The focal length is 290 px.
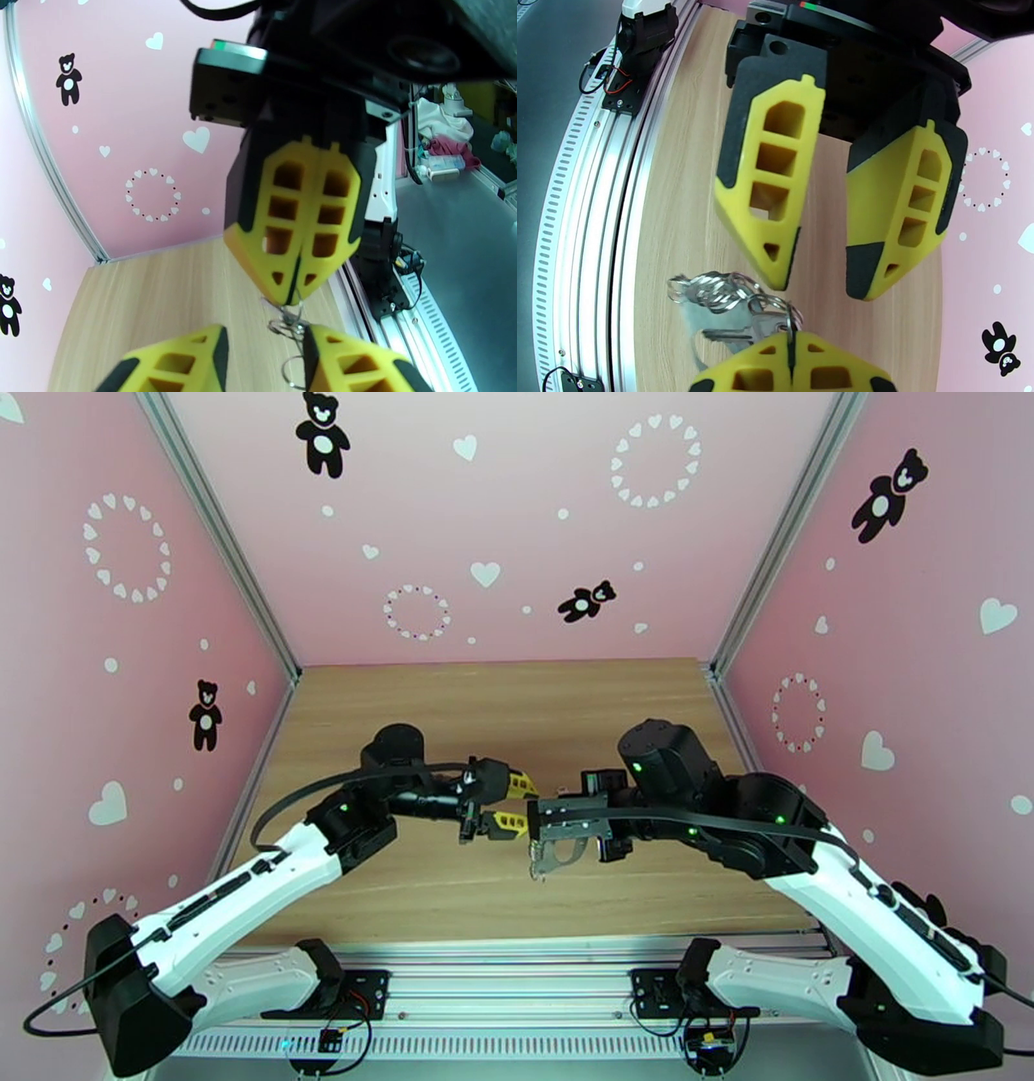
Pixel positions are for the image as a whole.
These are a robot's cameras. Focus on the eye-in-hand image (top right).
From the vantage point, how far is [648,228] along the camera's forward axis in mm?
373

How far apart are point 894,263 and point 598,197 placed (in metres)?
0.40

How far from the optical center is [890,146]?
0.324ft

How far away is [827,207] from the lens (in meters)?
0.52

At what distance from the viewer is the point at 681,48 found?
480 millimetres

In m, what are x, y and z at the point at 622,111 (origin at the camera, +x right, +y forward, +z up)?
(-0.247, 0.392, 0.136)

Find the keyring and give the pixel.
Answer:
(728, 291)

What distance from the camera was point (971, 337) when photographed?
1.655 feet

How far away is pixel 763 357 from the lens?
71 mm

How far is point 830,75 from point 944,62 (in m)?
0.05

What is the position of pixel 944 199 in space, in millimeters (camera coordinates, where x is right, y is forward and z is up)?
(58, 85, -1)

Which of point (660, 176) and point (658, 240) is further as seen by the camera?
point (660, 176)

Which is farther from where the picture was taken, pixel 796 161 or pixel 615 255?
pixel 615 255

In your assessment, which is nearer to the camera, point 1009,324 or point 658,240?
point 658,240

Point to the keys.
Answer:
(766, 324)

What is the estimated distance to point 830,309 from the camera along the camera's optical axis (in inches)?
18.26

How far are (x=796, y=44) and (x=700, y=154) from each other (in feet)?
1.25

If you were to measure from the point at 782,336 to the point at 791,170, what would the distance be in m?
0.05

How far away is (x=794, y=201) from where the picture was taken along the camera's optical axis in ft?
0.27
